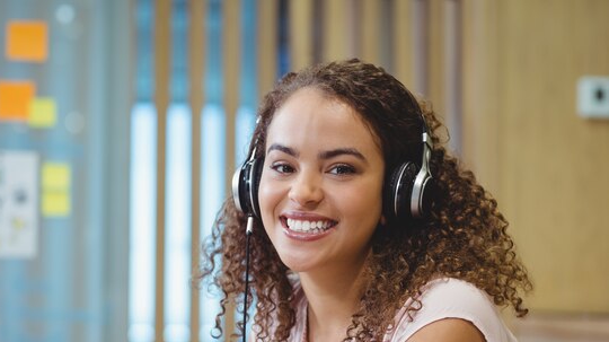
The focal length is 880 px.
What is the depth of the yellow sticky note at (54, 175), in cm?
300.0
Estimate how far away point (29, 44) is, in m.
3.008
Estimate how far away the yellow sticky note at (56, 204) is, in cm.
300.2
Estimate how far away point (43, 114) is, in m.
3.008
